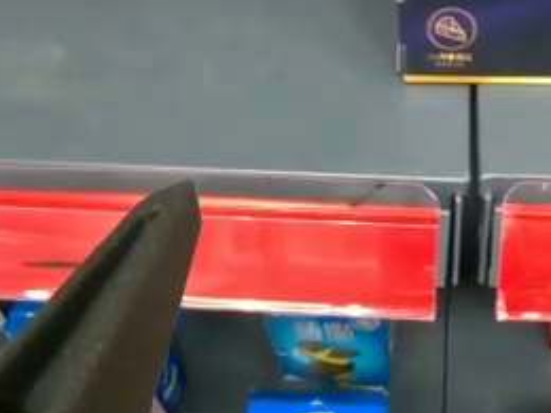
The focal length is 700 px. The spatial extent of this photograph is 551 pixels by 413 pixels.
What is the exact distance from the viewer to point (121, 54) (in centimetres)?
29.0

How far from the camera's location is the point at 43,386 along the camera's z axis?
0.286ft

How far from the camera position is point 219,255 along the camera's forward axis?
247 millimetres

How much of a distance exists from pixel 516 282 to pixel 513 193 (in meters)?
0.032

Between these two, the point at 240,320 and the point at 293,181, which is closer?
the point at 293,181

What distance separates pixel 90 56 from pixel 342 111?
10.5 cm

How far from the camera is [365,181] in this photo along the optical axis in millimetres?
229

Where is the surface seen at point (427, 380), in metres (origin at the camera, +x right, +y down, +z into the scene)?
(0.134, 0.155, 0.600)

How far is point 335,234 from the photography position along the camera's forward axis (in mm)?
233

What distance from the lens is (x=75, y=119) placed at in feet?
0.880

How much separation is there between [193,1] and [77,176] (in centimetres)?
9.9

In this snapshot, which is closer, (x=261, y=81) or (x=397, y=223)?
(x=397, y=223)

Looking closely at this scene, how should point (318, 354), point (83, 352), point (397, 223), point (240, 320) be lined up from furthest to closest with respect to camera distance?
point (240, 320), point (318, 354), point (397, 223), point (83, 352)

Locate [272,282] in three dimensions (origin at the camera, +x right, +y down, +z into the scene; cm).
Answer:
(0.0, 2.7, 24.7)

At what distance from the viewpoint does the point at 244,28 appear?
0.951ft

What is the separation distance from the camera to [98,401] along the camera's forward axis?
89mm

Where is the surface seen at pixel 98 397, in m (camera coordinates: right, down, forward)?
(-0.021, 0.023, 0.089)

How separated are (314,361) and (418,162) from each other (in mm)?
371

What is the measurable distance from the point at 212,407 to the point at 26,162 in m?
0.415

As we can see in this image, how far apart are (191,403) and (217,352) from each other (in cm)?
5.1

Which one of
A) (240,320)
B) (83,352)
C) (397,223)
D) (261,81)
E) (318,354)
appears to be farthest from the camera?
(240,320)

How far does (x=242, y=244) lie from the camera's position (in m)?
0.243

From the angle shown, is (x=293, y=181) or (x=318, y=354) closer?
(x=293, y=181)
